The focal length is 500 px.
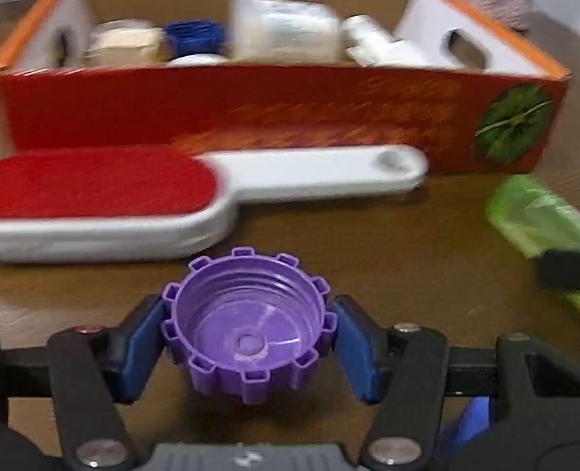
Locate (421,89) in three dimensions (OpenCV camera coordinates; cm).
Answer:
(7.0, -7.6, 25.0)

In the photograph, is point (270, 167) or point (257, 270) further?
point (270, 167)

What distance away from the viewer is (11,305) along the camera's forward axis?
0.621 ft

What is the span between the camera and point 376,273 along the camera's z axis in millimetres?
232

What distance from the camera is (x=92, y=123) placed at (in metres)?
0.226

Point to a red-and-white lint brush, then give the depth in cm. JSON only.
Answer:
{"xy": [146, 198], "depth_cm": 21.0}

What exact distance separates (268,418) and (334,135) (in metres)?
0.151

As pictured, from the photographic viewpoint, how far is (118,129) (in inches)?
9.09

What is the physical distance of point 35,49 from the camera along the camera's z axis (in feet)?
0.823

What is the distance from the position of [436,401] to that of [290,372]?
0.210 ft

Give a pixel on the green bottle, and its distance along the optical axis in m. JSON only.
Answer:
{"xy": [548, 225], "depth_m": 0.229}

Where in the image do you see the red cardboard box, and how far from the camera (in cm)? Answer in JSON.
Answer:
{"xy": [272, 118], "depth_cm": 24.5}

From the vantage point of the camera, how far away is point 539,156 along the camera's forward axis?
30.6 cm

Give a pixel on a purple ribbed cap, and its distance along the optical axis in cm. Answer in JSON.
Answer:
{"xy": [247, 332], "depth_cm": 15.4}

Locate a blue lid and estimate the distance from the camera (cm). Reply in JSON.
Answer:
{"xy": [467, 419], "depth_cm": 15.9}

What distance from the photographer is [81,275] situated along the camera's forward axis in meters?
0.209

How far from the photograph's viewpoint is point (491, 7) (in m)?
0.589

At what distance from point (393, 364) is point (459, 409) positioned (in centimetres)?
9.2

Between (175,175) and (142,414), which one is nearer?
(142,414)

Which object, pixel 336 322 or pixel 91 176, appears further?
pixel 91 176

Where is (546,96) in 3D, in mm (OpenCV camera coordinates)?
(159, -81, 270)

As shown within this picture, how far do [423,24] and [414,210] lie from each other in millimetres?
245
